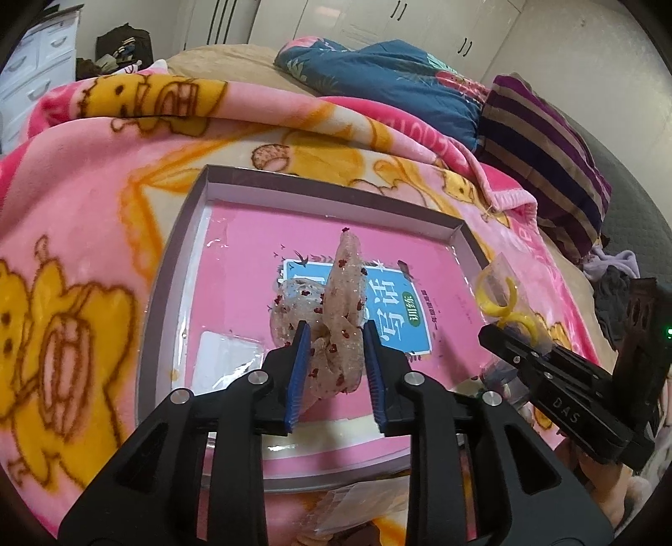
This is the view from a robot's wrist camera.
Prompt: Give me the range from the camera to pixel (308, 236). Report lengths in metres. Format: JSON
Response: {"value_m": 0.236}

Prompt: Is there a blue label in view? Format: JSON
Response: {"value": true}

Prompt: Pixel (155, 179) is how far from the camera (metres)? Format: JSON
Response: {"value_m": 0.208}

